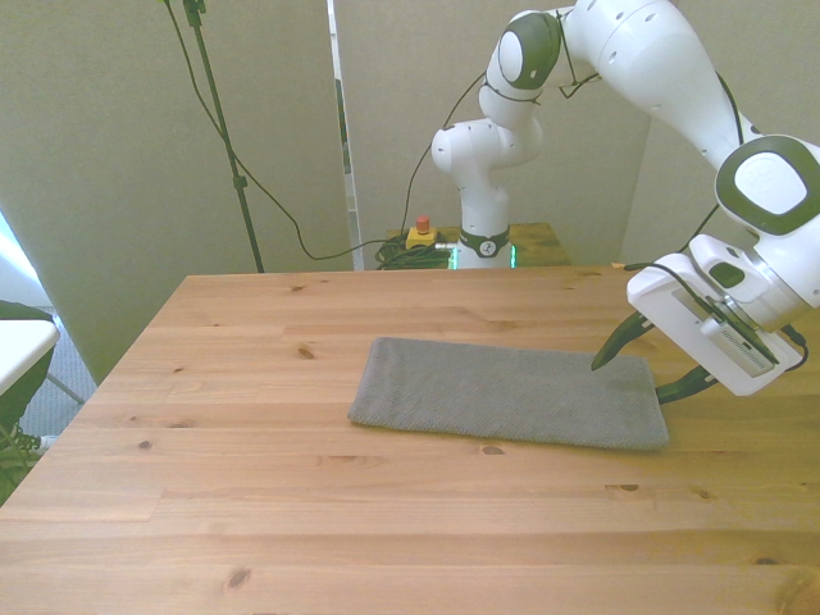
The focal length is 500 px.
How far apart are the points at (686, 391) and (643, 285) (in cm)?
16.3
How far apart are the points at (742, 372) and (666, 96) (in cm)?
35.1
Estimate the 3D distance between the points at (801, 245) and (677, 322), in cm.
13.6
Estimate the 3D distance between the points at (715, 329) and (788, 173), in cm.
17.5
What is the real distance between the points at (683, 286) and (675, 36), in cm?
30.3
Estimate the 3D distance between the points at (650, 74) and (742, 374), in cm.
37.8
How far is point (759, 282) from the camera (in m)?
0.504
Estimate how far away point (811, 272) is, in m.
0.485
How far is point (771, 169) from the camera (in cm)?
50.0
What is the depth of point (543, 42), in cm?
70.5
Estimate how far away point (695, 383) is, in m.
0.605
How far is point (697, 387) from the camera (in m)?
0.607
